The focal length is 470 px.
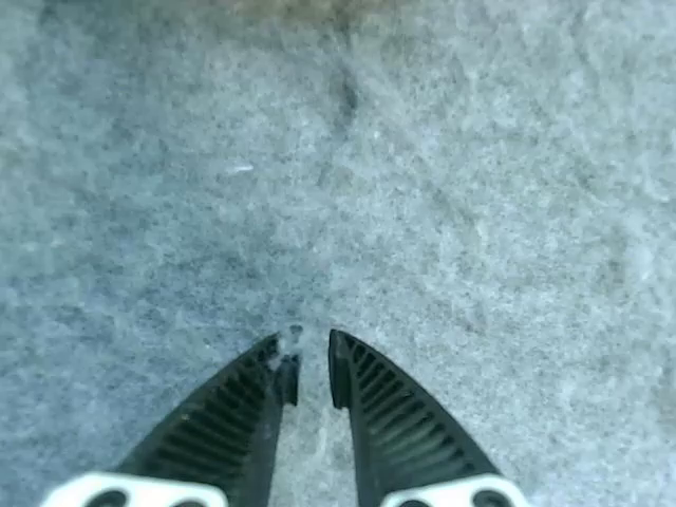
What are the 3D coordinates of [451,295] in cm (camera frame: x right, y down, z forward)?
(2.9, 1.2, 13.7)

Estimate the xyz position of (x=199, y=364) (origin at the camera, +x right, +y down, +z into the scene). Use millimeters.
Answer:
(-40, 29, 125)

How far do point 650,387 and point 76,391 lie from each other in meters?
0.159

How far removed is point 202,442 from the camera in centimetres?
8.6

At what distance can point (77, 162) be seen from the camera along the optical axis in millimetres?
127

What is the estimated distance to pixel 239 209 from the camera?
132 mm

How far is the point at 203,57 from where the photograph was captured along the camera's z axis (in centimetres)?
13.5

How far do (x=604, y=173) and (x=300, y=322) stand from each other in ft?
0.336

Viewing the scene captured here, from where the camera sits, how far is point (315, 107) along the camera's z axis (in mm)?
138

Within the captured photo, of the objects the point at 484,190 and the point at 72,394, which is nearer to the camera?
the point at 72,394

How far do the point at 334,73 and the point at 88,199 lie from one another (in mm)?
76

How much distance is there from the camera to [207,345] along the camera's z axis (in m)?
0.126

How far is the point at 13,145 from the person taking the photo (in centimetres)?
12.6

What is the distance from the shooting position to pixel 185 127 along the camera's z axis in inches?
5.22

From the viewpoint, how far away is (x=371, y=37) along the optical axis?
0.466 ft

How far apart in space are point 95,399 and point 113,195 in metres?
0.053

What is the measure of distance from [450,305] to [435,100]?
6.1 cm

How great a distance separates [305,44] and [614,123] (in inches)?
3.84

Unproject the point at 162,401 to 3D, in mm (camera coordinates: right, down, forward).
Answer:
(-48, 38, 123)
